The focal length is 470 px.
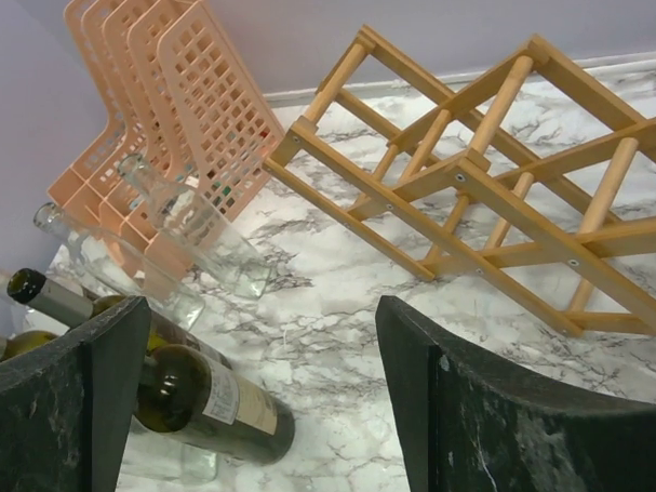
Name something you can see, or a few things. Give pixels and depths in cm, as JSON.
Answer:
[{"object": "wine rack", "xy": [467, 180], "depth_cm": 33.2}]

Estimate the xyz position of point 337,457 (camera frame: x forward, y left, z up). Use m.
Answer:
(0.489, -0.009, -0.220)

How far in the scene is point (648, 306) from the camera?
0.35m

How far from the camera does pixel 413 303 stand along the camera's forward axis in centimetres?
54.8

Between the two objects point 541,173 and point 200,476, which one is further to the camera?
point 200,476

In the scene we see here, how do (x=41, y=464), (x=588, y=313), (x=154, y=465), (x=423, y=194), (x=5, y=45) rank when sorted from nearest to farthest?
(x=41, y=464) < (x=423, y=194) < (x=588, y=313) < (x=154, y=465) < (x=5, y=45)

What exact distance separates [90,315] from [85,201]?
0.44m

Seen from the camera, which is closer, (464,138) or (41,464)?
(41,464)

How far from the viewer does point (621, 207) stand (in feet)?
1.71

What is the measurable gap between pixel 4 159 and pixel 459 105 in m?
0.78

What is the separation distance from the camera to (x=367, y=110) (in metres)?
0.55

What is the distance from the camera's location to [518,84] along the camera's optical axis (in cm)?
35.3

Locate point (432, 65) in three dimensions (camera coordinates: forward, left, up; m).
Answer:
(0.704, -0.152, 0.265)

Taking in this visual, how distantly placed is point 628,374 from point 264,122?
1.703 ft

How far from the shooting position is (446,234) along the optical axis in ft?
1.42

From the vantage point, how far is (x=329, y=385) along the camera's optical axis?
0.53 meters

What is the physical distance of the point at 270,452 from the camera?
0.48 m

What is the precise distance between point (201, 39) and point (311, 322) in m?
0.37
